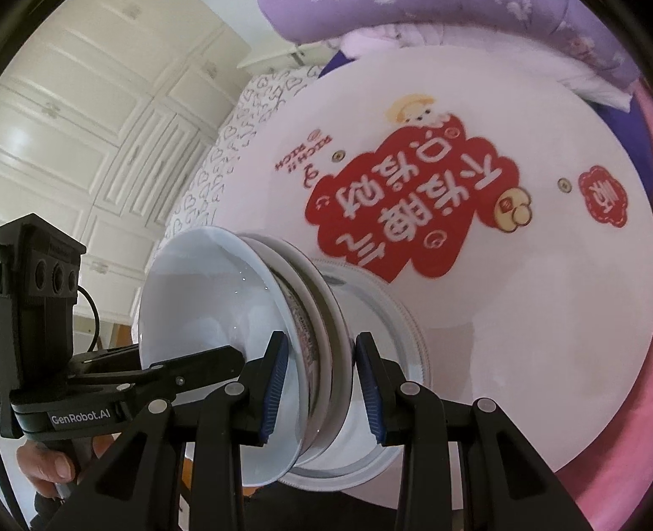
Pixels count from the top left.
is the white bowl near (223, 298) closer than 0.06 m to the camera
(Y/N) N.
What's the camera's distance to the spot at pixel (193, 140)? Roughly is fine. Roughly 140 cm.
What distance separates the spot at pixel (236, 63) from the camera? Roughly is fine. Roughly 132 cm.
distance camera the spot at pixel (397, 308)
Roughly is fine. Roughly 17 cm.
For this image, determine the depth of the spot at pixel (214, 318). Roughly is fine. Roughly 14 cm.
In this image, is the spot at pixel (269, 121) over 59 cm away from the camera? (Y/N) N.
